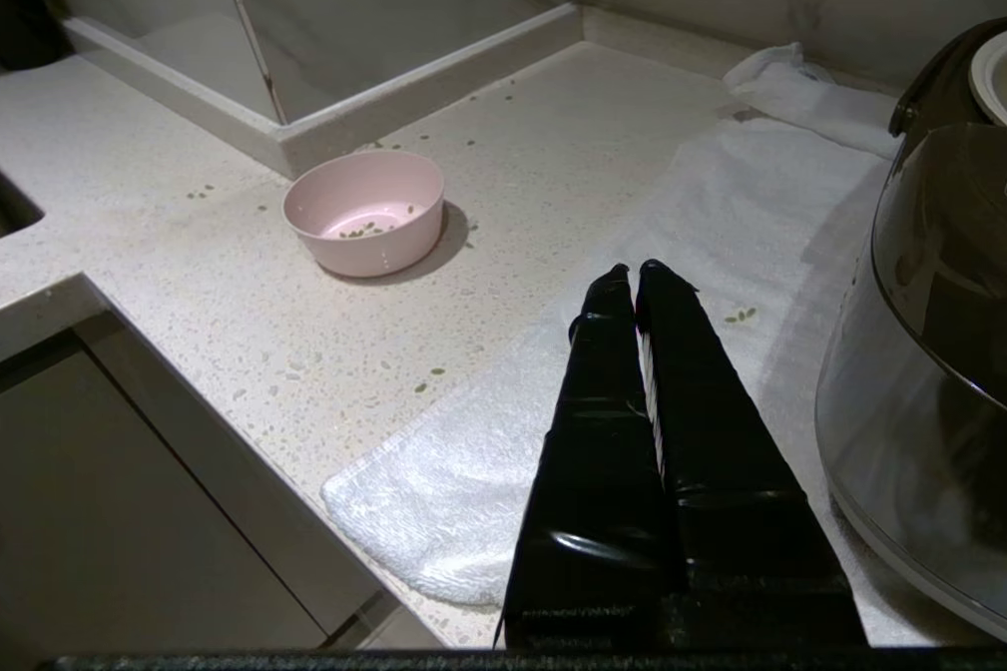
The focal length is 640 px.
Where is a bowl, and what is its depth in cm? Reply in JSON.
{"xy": [363, 200], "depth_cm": 53.1}
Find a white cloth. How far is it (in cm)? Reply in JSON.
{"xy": [754, 218], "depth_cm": 50.7}
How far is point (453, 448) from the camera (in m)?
0.36
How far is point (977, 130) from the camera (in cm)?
20.5
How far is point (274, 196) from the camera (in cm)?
55.9
